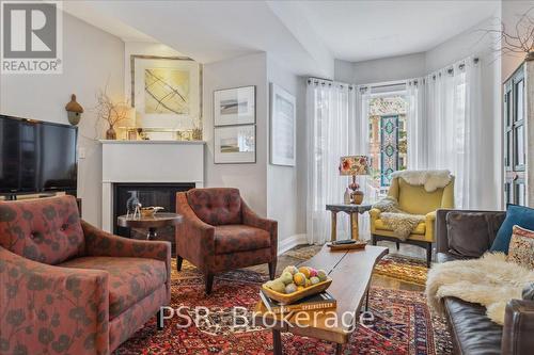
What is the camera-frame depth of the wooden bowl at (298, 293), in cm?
143.7
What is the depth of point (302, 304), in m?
1.408
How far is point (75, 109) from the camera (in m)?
3.990
